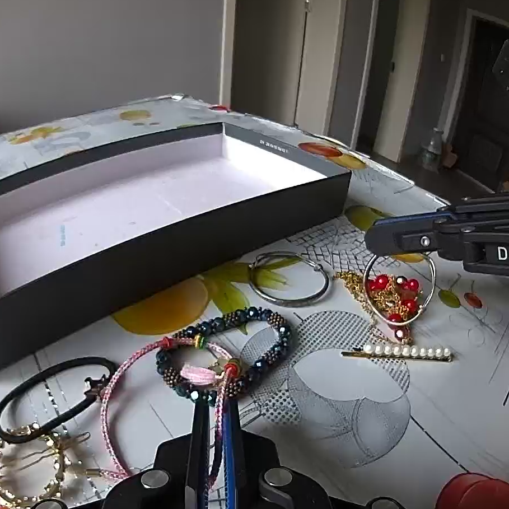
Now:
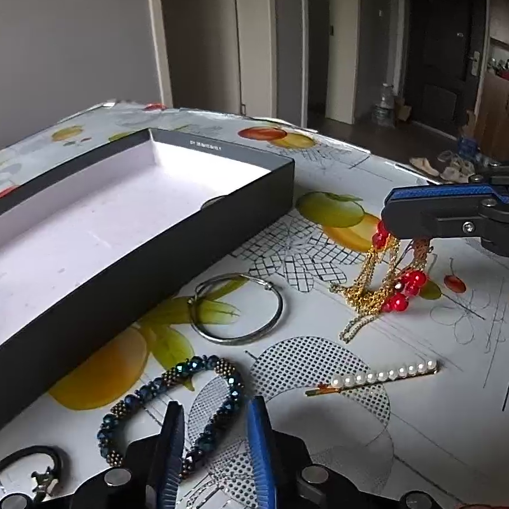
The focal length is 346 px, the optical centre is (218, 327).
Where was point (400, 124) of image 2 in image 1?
[444, 170]
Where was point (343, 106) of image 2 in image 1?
[392, 143]
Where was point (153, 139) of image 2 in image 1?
[225, 132]
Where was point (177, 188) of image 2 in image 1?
[242, 178]
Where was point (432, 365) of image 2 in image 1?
[446, 354]
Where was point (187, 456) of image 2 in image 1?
[238, 380]
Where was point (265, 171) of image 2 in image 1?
[325, 176]
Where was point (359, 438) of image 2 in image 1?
[382, 396]
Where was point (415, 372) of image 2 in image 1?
[432, 355]
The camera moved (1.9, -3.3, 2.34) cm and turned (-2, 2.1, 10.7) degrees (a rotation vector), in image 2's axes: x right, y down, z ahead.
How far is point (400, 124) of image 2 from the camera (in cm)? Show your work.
Match in image 1: (444, 170)
Lens distortion: too large to triangulate
Depth by eye ≈ 279.6 cm
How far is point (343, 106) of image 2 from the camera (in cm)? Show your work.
Match in image 1: (392, 143)
Lens distortion: too large to triangulate
Depth by eye ≈ 260.7 cm
